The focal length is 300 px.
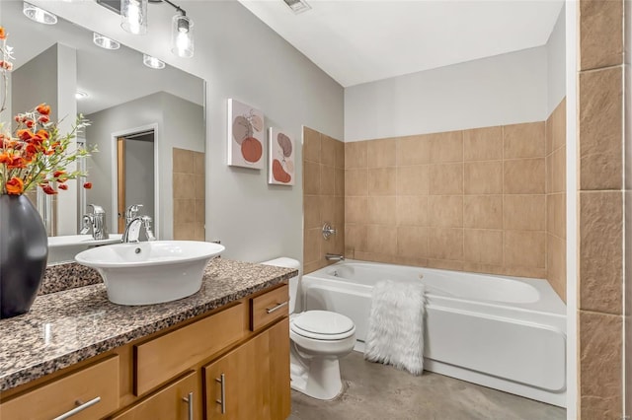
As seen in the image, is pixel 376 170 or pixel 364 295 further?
pixel 376 170

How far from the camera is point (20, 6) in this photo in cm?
109

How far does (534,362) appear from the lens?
1.80 m

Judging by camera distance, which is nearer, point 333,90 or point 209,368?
point 209,368

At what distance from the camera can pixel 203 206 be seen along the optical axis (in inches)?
69.4

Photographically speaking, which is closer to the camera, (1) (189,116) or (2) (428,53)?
(1) (189,116)

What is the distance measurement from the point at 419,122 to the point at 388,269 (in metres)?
1.53

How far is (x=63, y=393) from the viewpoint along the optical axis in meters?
0.64

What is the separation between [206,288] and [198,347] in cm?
23

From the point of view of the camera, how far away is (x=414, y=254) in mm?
3080

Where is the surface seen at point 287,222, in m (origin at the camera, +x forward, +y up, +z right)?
(2.52, -0.10, -0.24)

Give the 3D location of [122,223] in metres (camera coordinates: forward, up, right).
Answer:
(1.38, -0.06, -0.89)

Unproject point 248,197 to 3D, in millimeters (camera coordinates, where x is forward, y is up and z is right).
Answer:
(2105, 87, -477)

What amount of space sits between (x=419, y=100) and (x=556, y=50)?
1.12 metres

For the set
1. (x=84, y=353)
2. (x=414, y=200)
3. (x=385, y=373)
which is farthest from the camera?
(x=414, y=200)

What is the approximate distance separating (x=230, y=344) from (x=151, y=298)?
324 mm

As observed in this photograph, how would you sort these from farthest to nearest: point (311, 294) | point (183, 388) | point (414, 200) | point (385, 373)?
1. point (414, 200)
2. point (311, 294)
3. point (385, 373)
4. point (183, 388)

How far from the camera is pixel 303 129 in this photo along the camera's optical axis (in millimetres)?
2701

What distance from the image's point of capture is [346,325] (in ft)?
6.20

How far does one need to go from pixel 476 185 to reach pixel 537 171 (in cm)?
47

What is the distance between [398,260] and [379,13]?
7.33 feet

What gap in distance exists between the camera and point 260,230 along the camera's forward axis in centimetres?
221

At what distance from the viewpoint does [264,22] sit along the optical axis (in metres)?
2.24
